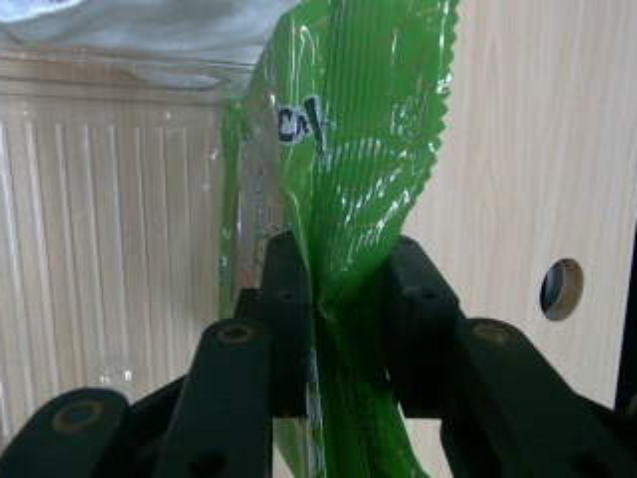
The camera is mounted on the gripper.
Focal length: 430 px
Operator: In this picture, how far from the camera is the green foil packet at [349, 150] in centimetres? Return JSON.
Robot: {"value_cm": 6.7}
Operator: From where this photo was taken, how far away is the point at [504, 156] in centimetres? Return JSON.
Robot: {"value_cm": 28.7}
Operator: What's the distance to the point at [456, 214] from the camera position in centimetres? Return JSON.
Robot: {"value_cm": 27.7}
